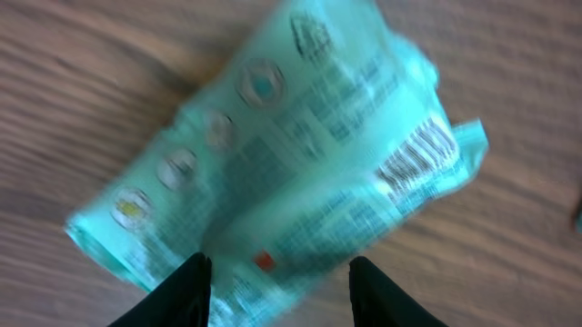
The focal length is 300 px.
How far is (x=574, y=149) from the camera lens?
4.79 inches

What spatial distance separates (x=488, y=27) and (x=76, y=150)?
163mm

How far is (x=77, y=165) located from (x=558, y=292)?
0.708ft

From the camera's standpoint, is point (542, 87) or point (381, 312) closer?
point (381, 312)

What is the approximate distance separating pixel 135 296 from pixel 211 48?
4.23 inches

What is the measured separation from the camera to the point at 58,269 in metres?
0.12

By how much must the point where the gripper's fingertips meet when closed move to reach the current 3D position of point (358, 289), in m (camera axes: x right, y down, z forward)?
(0.020, 0.002, -0.010)

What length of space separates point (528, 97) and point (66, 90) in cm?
17.7

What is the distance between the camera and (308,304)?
0.13 m

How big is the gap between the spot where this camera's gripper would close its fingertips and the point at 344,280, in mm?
45

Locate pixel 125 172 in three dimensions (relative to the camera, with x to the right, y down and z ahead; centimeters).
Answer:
(-6.4, 0.4, 11.4)

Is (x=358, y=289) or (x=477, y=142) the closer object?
(x=358, y=289)

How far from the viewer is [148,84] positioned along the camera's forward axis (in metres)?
0.11

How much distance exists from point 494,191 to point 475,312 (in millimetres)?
58

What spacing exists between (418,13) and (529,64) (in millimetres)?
49

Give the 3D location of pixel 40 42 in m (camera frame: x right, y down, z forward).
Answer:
(-0.088, -0.043, 0.103)

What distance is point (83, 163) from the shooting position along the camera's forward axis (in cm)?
11.3

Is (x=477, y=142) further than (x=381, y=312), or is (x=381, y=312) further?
(x=477, y=142)

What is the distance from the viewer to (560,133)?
120 mm

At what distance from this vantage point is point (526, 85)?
115mm

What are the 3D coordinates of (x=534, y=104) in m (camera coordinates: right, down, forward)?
(0.099, -0.023, 0.117)

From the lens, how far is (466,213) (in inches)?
4.92

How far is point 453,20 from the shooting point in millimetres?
109

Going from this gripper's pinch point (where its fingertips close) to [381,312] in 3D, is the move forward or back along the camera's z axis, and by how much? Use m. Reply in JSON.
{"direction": "back", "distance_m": 0.028}

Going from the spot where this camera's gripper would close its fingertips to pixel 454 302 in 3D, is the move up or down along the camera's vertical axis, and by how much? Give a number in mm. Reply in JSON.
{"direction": "down", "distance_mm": 29}
